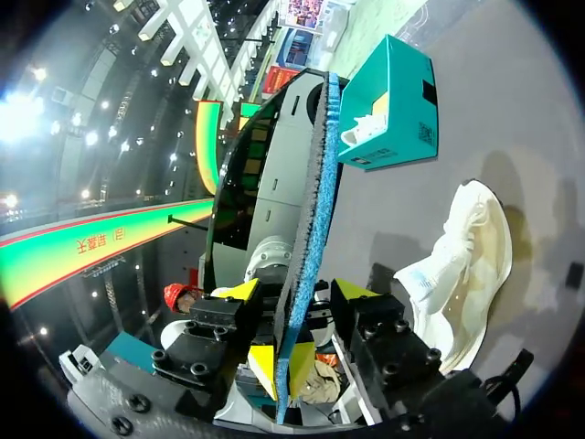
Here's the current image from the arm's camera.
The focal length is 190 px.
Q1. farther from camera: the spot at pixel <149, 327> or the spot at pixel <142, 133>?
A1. the spot at pixel <149, 327>

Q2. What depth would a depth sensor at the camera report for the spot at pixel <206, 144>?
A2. around 570 cm

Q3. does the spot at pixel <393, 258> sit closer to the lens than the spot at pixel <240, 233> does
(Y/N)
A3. Y

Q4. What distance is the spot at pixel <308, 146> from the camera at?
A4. around 255 cm

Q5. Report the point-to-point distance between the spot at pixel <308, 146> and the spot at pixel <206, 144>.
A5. around 466 cm

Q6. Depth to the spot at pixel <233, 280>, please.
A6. around 261 cm

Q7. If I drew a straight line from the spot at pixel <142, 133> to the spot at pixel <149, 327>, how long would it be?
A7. around 669 cm

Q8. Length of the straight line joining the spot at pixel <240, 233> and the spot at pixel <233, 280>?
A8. around 72 cm

